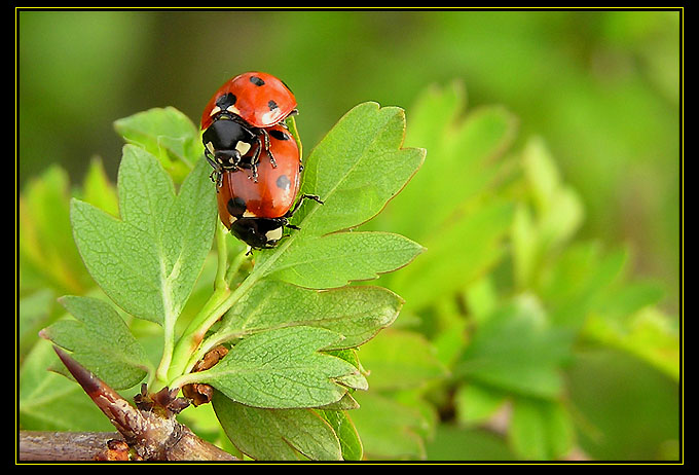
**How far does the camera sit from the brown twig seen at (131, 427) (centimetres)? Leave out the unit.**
5.9

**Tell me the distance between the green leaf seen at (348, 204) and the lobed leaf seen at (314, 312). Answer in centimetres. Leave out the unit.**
0.7

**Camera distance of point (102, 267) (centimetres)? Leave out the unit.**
6.2

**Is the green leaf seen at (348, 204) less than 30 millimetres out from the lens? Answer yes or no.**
No.

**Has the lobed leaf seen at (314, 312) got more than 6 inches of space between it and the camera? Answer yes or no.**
No.

